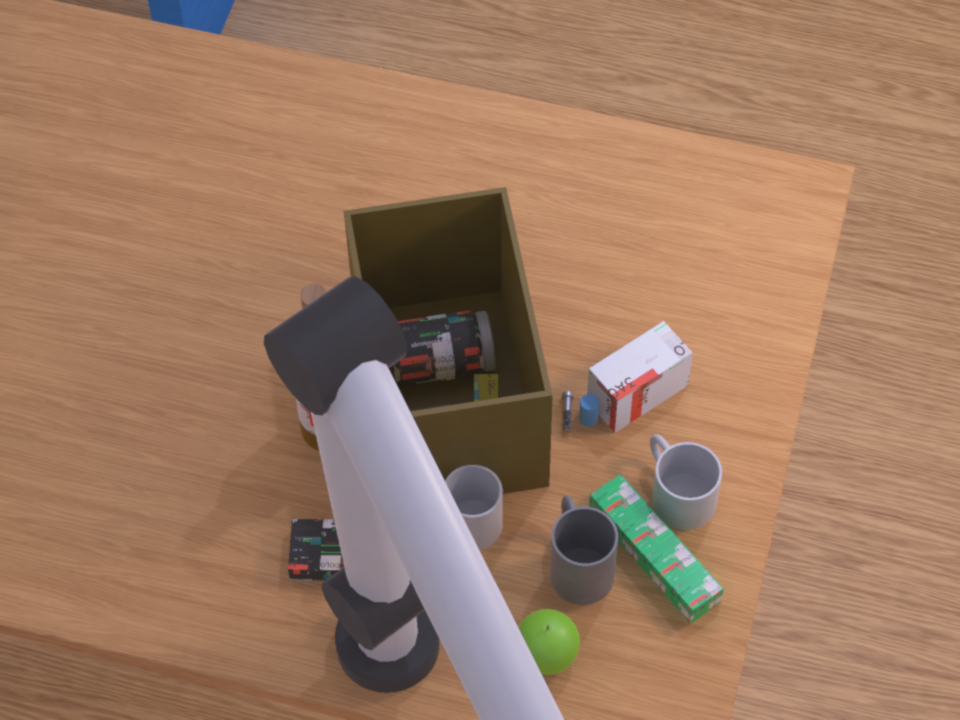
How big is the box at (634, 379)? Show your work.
Real size: about 12.7 cm
Endpoints: (599, 402), (685, 346)
Apparent size = sqrt((685 - 599)^2 + (402 - 346)^2) = 103 px
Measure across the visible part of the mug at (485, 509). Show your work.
Real size: about 9.4 cm
Endpoints: (464, 466), (499, 535)
Apparent size = sqrt((499 - 464)^2 + (535 - 466)^2) = 77 px
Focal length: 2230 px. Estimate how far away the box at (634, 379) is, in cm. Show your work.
Depth = focal length * real size / apparent size = 2230 * 12.7 / 103 = 275.0 cm
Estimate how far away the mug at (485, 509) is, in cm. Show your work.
Depth = focal length * real size / apparent size = 2230 * 9.4 / 77 = 272.2 cm
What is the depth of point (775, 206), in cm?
296.5
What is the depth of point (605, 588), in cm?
264.7
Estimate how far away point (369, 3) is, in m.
4.37
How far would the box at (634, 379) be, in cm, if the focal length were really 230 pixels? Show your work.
Depth = focal length * real size / apparent size = 230 * 12.7 / 103 = 28.4 cm
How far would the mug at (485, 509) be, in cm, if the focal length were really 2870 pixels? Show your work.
Depth = focal length * real size / apparent size = 2870 * 9.4 / 77 = 350.4 cm
